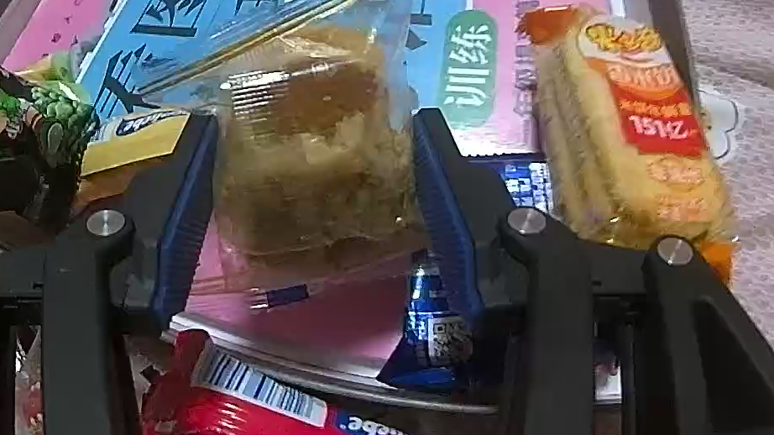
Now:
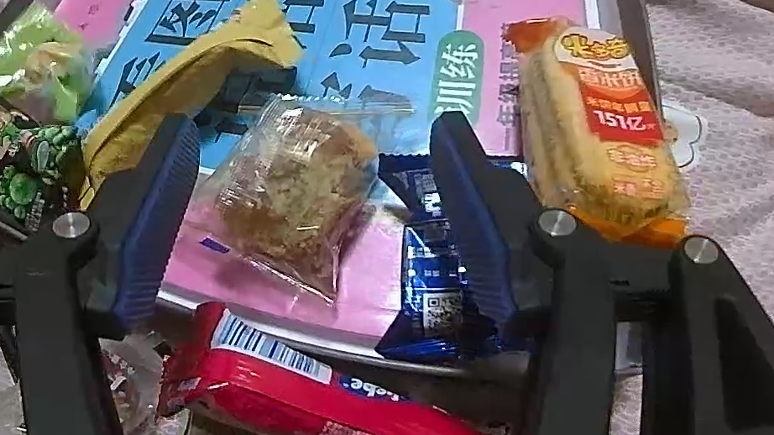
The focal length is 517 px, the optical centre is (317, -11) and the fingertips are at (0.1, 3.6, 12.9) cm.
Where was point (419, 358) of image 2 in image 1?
[424, 387]
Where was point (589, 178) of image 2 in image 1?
[629, 202]
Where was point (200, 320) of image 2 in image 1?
[181, 352]
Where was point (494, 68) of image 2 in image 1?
[510, 51]
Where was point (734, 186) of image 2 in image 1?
[773, 179]
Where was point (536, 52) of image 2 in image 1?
[557, 44]
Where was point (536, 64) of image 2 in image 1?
[557, 58]
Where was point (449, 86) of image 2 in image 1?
[460, 73]
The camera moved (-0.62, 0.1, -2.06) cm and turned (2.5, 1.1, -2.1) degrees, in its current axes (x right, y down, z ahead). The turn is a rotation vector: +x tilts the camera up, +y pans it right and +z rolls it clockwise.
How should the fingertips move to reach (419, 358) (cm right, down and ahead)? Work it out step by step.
In image 1: (424, 387)
Lens distortion: too large to triangulate
Estimated depth ≈ 10.8 cm
Right of the camera ≈ 2.7 cm
Down from the camera ≈ 9.7 cm
From the fingertips = (right, down, depth) - fingertips = (2.7, 9.7, 10.8) - (0.1, 3.6, 12.9) = (2.6, 6.1, -2.1) cm
Between the fingers? no
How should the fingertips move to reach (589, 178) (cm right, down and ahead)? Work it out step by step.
In image 1: (629, 202)
Lens distortion: too large to triangulate
Estimated depth ≈ 11.0 cm
Right of the camera ≈ 6.8 cm
Down from the camera ≈ 4.7 cm
From the fingertips = (right, down, depth) - fingertips = (6.8, 4.7, 11.0) - (0.1, 3.6, 12.9) = (6.7, 1.1, -1.9) cm
Between the fingers? no
